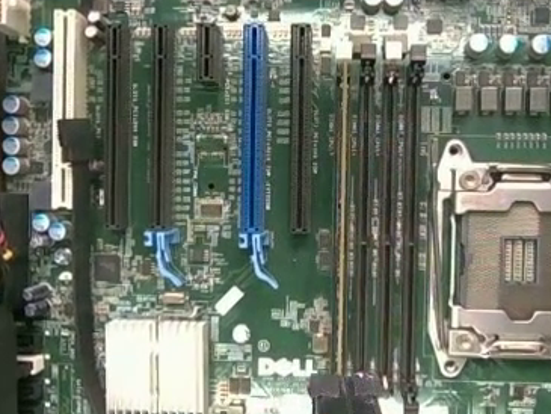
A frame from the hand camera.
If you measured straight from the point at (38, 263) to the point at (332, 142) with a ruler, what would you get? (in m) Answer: Roughly 0.145 m.
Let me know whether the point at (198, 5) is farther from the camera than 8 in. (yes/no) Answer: Yes.
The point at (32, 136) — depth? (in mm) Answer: Roughly 274 mm.
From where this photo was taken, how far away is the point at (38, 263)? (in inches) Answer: Roughly 10.9 in.
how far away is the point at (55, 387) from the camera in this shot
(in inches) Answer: Roughly 10.9 in.
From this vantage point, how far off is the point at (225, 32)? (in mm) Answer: Roughly 265 mm.
